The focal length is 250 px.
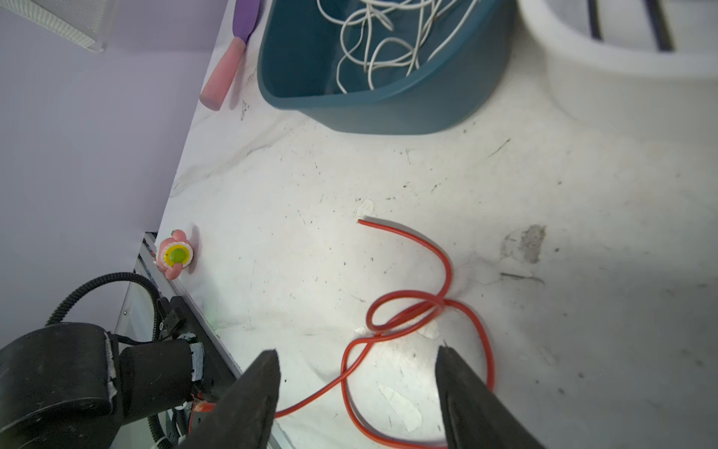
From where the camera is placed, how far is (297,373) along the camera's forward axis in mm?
198

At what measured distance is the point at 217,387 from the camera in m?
0.24

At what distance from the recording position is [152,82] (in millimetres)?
421

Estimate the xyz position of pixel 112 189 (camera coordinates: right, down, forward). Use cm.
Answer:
(-40.5, -4.4, 42.2)

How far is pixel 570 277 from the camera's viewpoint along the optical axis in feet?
0.37

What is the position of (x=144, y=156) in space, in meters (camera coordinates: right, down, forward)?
(-0.367, -0.099, 0.441)

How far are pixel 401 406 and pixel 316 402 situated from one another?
0.07 meters

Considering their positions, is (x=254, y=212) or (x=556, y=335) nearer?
(x=556, y=335)

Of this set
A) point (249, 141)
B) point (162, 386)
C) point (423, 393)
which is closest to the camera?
point (423, 393)

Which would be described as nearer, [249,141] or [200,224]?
[249,141]

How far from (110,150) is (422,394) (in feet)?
1.78

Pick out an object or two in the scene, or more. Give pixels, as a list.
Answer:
- loose red cable (436, 304)

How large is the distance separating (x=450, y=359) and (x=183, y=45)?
0.58m

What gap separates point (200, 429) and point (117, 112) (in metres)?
0.52

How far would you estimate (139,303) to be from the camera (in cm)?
41.8

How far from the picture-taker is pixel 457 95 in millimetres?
121

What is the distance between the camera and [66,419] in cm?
16.9

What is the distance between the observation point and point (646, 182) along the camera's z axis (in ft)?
0.34
